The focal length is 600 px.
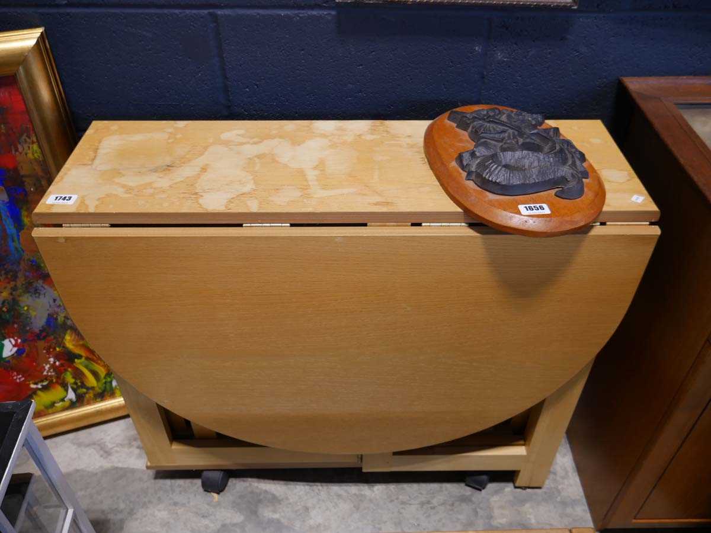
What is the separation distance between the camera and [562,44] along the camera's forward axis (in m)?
1.24

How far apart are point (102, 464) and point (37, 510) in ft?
1.54

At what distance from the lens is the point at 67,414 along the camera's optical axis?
5.23ft

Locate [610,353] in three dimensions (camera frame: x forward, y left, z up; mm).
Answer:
(1390, -589, -202)

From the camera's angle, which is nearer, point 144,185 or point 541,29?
point 144,185

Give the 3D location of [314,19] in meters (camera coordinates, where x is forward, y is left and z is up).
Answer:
(1.19, 0.08, 0.49)

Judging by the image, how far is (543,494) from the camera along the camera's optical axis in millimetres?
1516

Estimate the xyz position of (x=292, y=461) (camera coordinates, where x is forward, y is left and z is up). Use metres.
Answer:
(1.43, 0.15, -0.46)

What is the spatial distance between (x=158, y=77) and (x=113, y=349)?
22.3 inches

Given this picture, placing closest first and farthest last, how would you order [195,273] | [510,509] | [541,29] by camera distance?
[195,273] → [541,29] → [510,509]

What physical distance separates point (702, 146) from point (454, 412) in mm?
686

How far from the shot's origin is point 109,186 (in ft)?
3.35

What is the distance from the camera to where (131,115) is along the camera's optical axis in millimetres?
1311

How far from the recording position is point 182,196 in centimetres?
100

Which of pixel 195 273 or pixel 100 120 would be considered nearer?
pixel 195 273

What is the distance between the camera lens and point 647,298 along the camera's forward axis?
1.24m

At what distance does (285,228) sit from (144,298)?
285 mm

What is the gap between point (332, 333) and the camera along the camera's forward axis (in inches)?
42.8

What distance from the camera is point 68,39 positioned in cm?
120

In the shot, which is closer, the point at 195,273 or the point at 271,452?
the point at 195,273

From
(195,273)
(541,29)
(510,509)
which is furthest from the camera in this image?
(510,509)

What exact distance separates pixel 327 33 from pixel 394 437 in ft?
2.79

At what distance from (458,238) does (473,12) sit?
511mm
